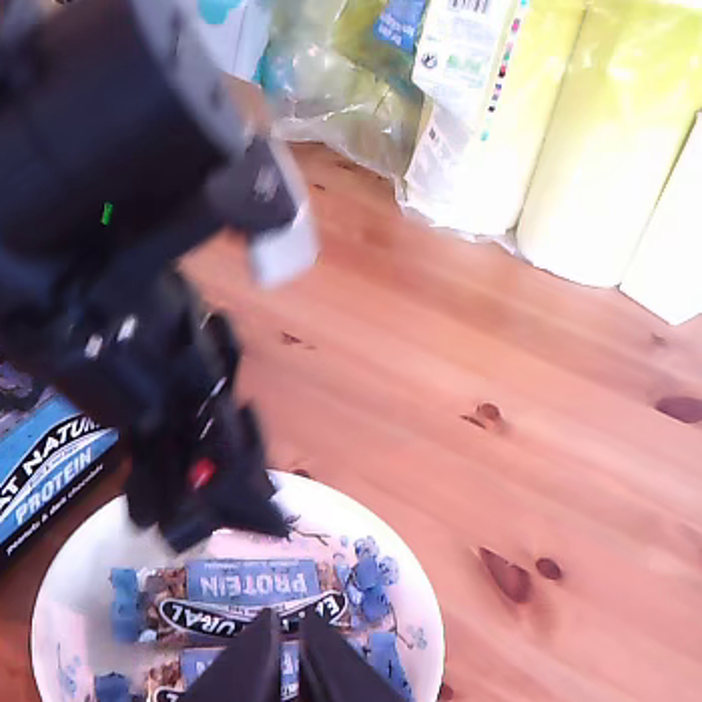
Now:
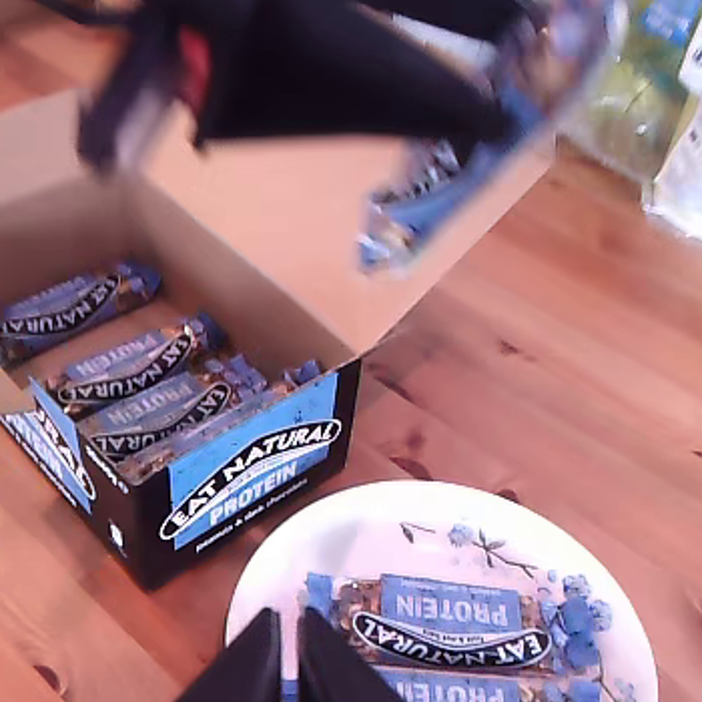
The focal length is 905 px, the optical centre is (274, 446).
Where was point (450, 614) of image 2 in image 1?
[252, 589]
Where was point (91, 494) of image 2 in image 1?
out of view
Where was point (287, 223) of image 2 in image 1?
hidden
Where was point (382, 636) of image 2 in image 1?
[189, 619]
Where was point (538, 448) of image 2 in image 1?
[324, 428]
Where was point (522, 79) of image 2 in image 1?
moved
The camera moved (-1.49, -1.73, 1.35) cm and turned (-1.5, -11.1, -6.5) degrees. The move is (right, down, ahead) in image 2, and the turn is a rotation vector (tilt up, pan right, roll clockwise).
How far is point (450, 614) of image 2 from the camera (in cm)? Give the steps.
Same point in image 1: (252, 589)
Lens distortion: small
Without the rotation = (252, 589) rotated by (1.5, 11.1, 6.5) degrees = (413, 573)
Shift in y = 573 - 614 = -41 px
Pixels from centre = 573 - 446 = 127 px
Depth = (focal length * move down - pixels from centre * move ahead) / shift = (905 * (-1.73) - 127 * 1.35) / (-41) = (-1565.65 - 171.45) / (-41) = -1737.1 / (-41) = 42.4 cm
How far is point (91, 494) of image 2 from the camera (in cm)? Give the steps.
Same point in image 1: out of view, so can't triangulate
Depth by eye: about 45.5 cm
